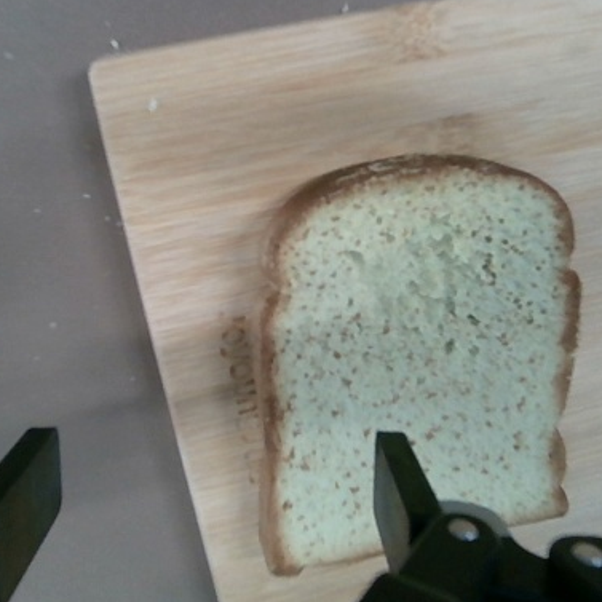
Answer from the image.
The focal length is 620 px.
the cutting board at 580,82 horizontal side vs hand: right
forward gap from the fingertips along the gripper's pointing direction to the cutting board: 0.049 m
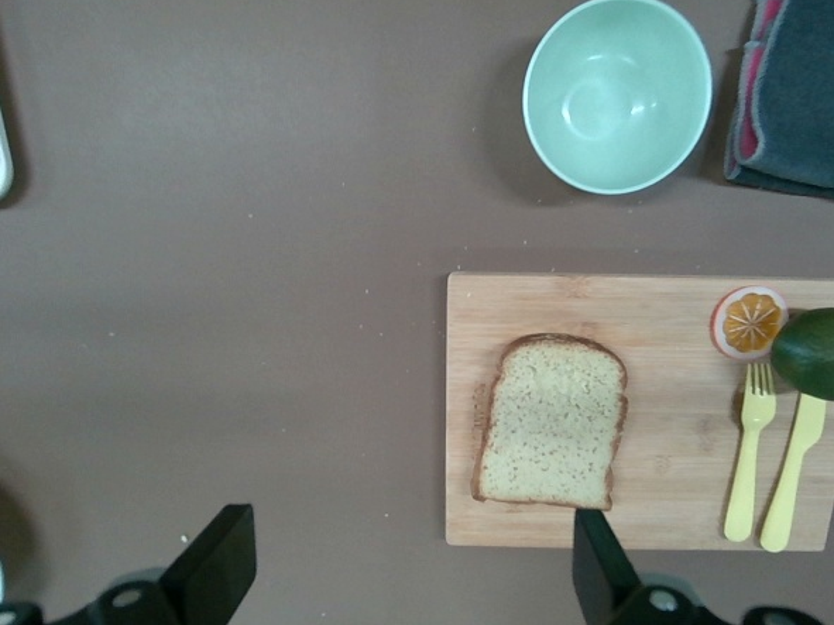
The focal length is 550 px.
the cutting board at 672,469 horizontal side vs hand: right
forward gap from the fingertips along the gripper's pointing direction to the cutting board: 0.281 m
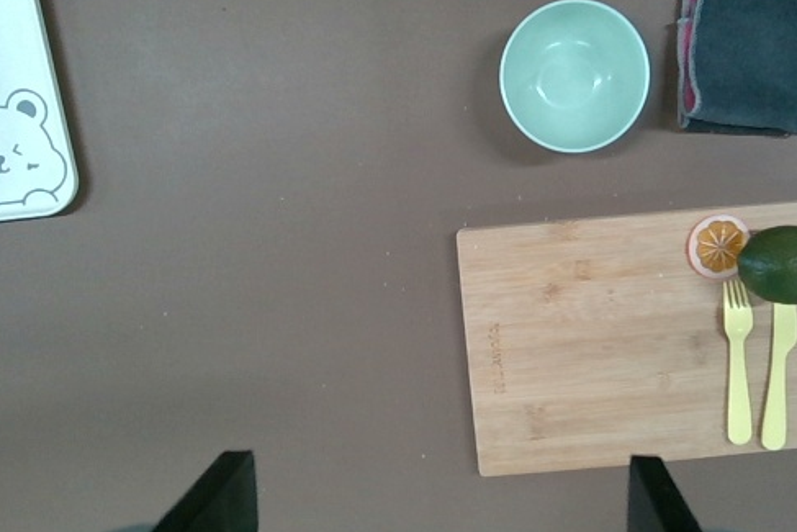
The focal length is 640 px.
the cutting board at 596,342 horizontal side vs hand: right
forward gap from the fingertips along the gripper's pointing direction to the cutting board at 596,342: 0.411 m
